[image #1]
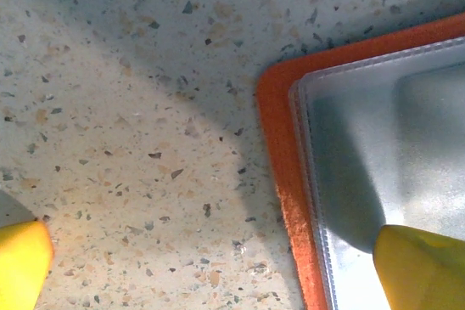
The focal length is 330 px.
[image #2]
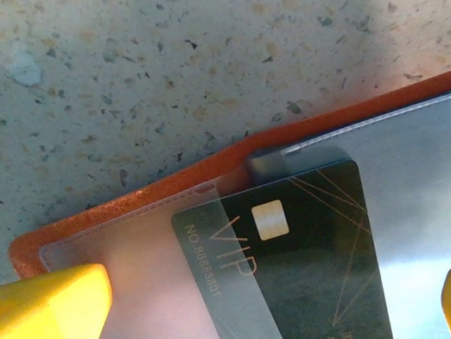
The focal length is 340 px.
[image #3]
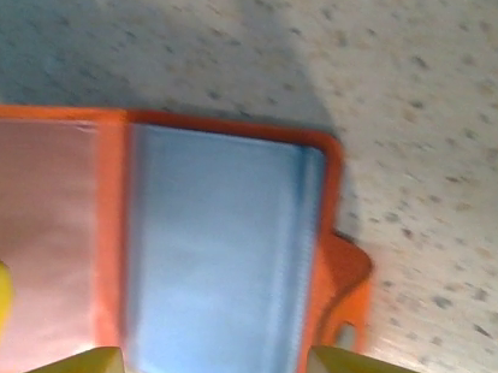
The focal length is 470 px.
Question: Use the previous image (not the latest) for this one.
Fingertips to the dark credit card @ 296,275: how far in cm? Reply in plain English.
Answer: approx 1.1 centimeters

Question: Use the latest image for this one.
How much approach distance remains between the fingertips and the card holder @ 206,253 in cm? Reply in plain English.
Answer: Around 6.7 centimeters to go.

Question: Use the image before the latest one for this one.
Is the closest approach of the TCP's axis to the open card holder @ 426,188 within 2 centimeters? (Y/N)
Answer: N.

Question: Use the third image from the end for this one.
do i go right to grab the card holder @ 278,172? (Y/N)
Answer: Y.

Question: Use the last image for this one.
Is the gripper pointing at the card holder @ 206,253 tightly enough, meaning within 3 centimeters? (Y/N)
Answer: Y.

